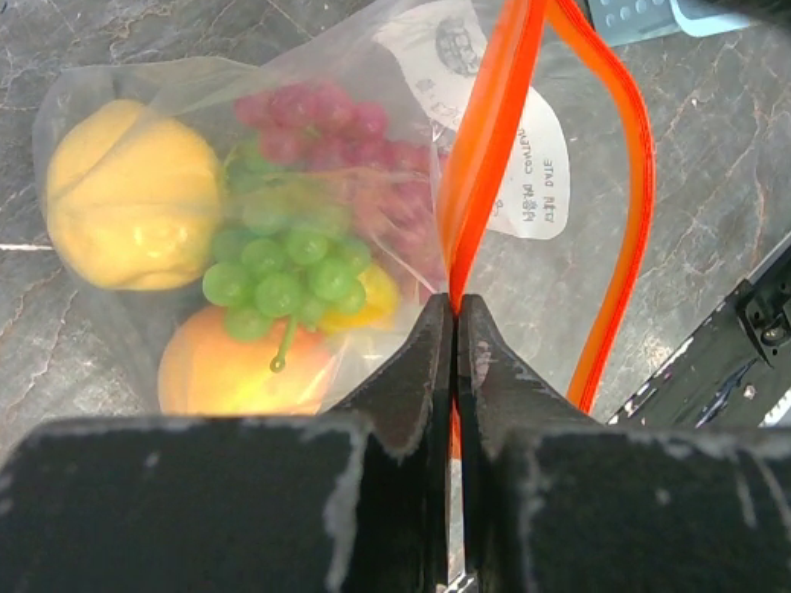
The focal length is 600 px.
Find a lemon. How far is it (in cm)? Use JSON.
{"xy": [131, 180], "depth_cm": 25.4}
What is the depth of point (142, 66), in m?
0.303
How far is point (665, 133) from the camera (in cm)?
45.8
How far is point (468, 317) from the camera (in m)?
0.125
